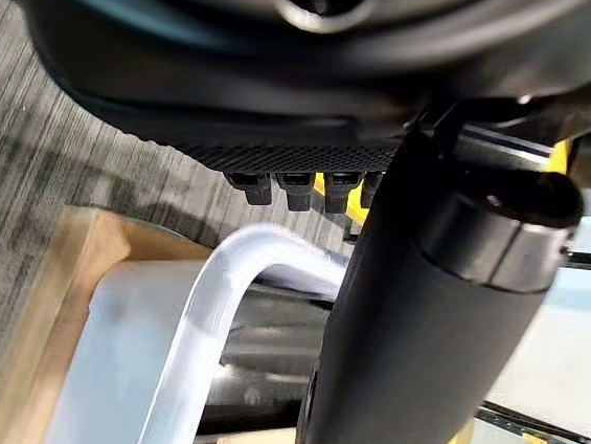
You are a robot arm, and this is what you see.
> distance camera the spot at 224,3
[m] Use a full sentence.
The camera sees the spot at 224,3 at a depth of 0.042m.
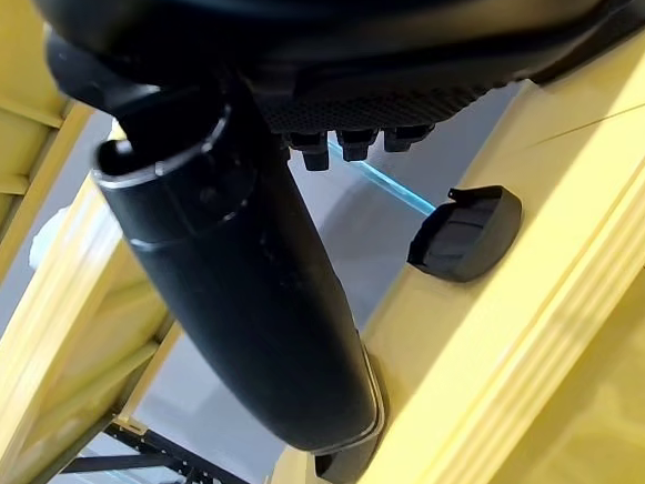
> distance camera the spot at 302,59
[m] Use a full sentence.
The camera sees the spot at 302,59 at a depth of 0.048m.
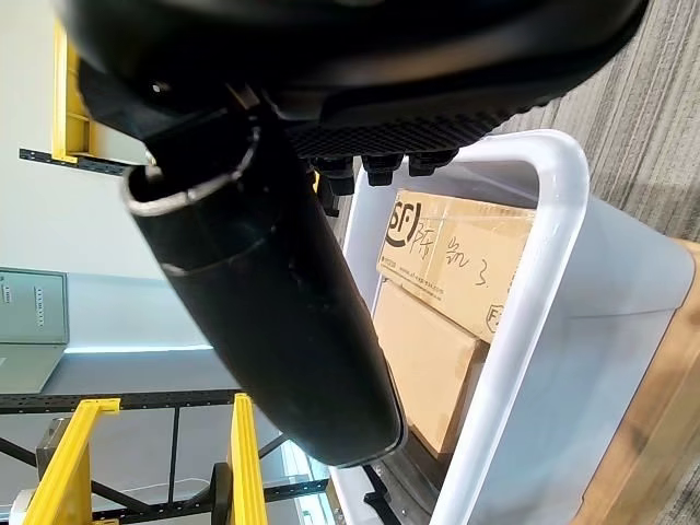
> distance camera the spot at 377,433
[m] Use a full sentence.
The camera sees the spot at 377,433 at a depth of 0.078m.
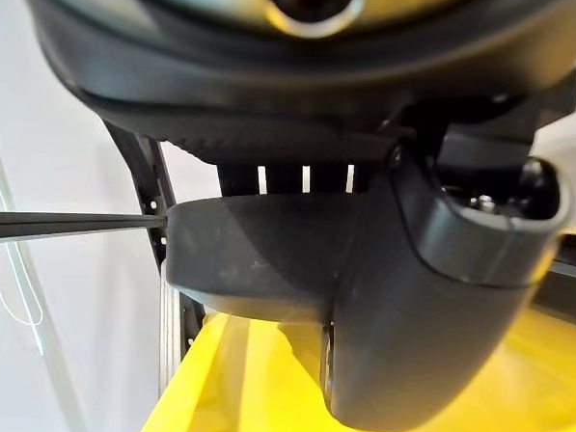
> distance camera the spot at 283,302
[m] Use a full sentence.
The camera sees the spot at 283,302 at a depth of 0.086m.
